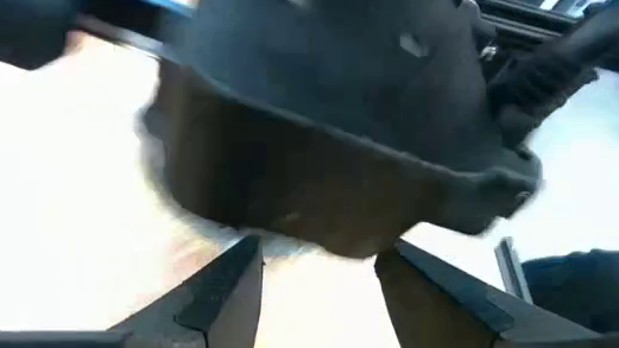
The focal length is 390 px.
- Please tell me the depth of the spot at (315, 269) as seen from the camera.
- 25.3 centimetres.
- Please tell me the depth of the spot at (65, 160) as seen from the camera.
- 24.5 centimetres.
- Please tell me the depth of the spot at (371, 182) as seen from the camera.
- 6.4 centimetres.
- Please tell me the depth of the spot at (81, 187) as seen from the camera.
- 23.8 centimetres.
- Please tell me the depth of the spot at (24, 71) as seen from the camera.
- 27.7 centimetres.
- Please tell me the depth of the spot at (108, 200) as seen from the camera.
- 23.8 centimetres.
